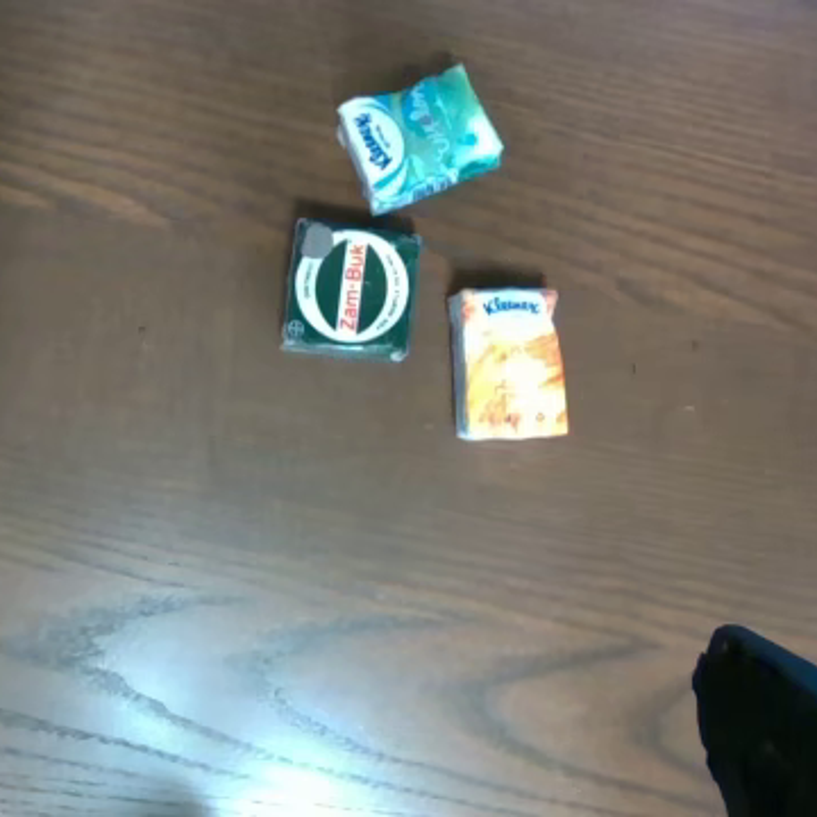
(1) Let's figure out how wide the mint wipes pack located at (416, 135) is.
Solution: Probably around 7 cm.
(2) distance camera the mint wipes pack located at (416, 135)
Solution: The depth is 36 cm.
